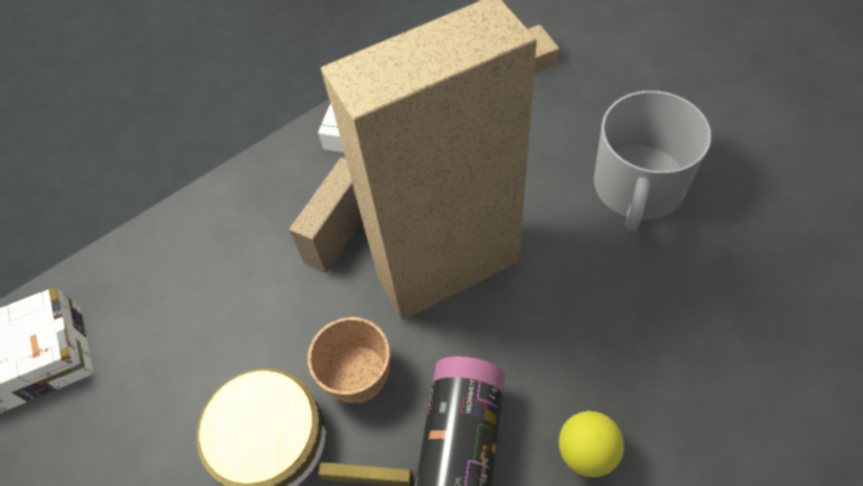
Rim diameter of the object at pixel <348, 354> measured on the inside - 54 mm
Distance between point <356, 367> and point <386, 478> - 89 mm
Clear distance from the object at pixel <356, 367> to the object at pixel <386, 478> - 43 mm
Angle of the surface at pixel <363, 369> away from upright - 90 deg
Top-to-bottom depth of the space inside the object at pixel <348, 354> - 37 mm
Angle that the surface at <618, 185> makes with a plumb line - 2 deg
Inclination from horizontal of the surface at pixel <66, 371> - 90 deg
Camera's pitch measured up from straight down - 31 deg
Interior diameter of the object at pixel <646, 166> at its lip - 80 mm
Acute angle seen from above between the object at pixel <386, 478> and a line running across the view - 6 deg
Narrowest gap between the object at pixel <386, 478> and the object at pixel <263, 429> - 5 mm
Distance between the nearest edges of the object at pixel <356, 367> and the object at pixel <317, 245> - 65 mm
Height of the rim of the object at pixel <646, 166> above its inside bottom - 65 mm
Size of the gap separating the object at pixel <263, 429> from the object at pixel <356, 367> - 7 mm
